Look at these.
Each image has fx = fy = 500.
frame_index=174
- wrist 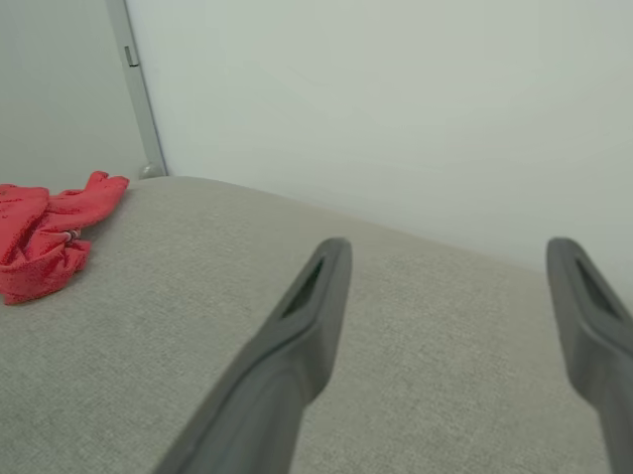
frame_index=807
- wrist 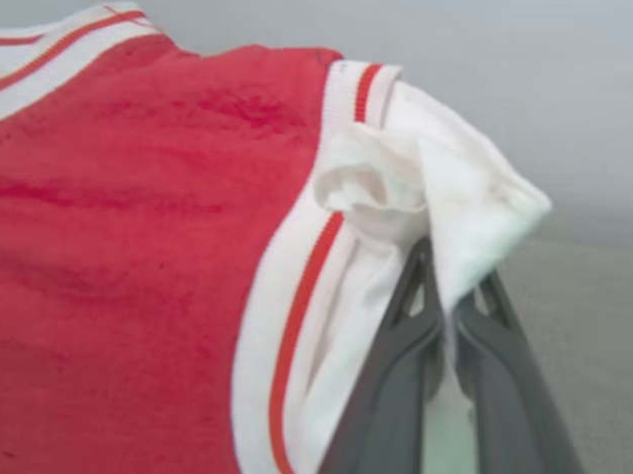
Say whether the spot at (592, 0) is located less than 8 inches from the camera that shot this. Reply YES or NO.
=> NO.
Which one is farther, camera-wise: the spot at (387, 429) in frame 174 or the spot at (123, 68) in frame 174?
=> The spot at (123, 68) in frame 174.
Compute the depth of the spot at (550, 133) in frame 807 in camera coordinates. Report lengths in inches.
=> 18.1 inches.
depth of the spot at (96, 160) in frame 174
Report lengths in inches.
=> 39.2 inches.
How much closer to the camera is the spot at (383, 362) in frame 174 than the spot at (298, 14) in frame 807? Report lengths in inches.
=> 4.6 inches.
